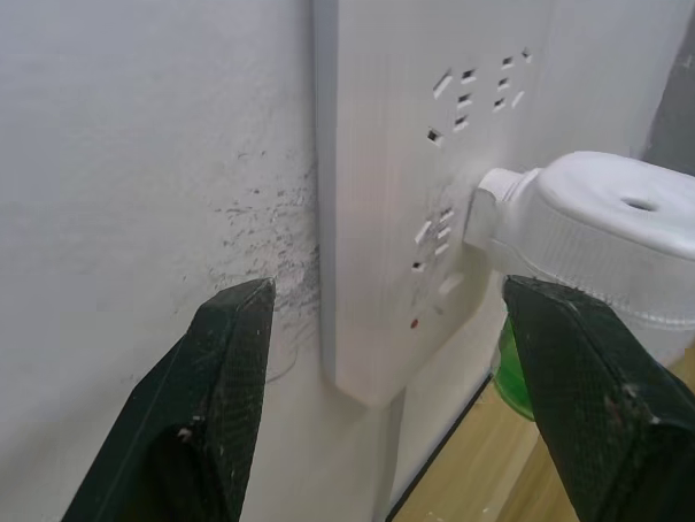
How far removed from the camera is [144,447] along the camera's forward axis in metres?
0.056

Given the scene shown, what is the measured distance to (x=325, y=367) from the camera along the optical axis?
164 millimetres

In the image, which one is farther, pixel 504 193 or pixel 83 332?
pixel 504 193

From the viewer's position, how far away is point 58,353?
0.096 meters

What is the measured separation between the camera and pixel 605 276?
113 mm

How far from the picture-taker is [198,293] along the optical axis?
0.116 meters

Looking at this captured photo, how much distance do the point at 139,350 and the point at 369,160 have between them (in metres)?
0.073

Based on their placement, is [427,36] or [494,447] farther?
[494,447]

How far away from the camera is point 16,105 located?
0.074 m

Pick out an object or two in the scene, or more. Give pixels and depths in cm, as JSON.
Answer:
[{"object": "heater", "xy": [607, 227], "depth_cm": 11.0}]

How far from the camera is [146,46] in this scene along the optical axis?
8.4 centimetres

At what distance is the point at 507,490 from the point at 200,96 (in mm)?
343

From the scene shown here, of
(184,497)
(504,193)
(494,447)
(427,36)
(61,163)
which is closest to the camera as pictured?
(184,497)

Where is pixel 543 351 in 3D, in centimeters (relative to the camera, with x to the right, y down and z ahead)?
(3.6, 1.6, 8.1)

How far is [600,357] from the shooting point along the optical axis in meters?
0.065

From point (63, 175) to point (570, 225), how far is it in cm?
11.7

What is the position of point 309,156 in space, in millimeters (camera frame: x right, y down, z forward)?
(-10, -28, 120)
